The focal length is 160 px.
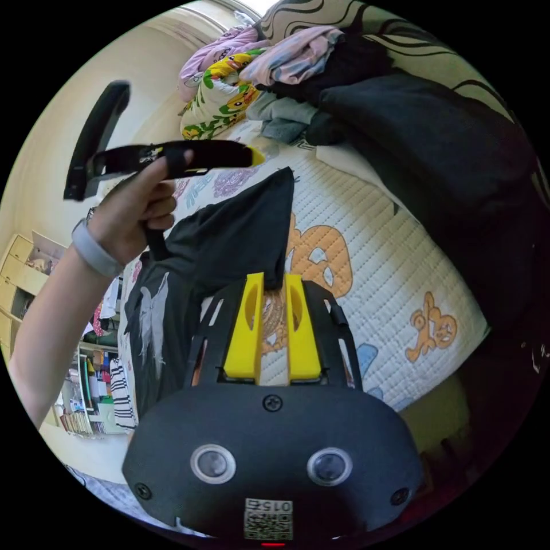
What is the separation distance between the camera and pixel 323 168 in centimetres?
24.7

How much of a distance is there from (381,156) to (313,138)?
0.158 m

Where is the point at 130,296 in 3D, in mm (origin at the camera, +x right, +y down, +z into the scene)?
(-714, 87, 610)

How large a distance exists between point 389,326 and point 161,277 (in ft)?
1.859

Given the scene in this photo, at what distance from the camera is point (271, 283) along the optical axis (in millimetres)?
223

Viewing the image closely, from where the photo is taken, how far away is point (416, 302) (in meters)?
0.134

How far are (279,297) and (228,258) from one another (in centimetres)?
12.8

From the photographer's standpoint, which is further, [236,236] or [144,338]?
[144,338]

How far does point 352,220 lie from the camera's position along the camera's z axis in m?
0.196

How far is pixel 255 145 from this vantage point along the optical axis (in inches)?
15.98

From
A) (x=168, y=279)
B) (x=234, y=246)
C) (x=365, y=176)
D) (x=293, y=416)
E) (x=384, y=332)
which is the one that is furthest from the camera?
(x=168, y=279)

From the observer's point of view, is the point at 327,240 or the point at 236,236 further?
the point at 236,236

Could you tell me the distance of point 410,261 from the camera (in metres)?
0.147

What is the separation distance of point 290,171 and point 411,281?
0.280 m

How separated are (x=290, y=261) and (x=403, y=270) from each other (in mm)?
148

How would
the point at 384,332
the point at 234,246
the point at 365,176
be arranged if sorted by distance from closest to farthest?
the point at 384,332 → the point at 365,176 → the point at 234,246

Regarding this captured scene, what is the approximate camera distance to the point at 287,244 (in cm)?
23.6

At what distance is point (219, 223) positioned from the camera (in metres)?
0.330

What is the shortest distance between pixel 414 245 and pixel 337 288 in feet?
0.368

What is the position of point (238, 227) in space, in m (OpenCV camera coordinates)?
(-0.071, -0.100, 0.300)

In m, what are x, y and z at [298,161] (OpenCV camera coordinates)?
(0.050, -0.247, 0.286)

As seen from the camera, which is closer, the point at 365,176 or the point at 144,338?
the point at 365,176

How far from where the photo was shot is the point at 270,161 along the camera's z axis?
1.091 ft
